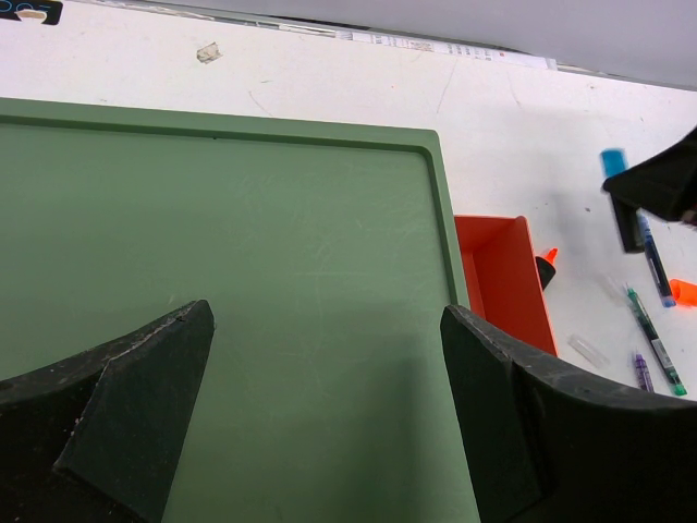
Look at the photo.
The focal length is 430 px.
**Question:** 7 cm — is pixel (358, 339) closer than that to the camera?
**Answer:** No.

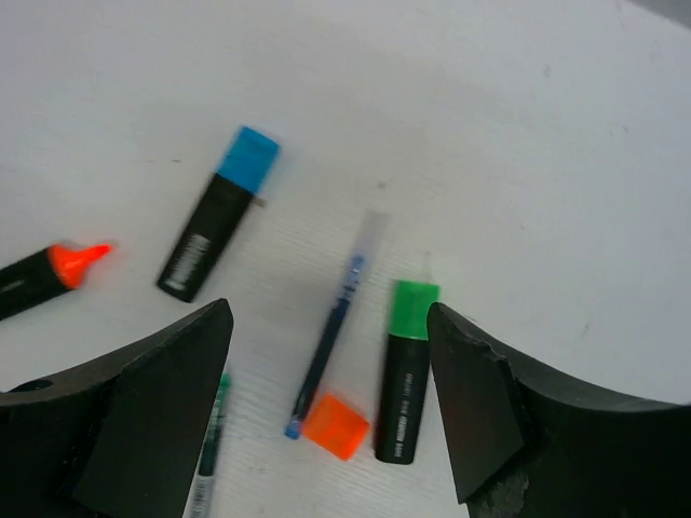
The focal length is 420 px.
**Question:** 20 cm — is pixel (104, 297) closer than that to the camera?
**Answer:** No.

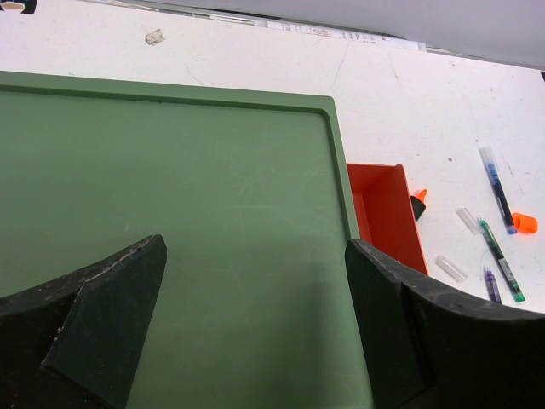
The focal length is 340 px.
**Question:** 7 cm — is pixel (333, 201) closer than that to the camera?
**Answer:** No.

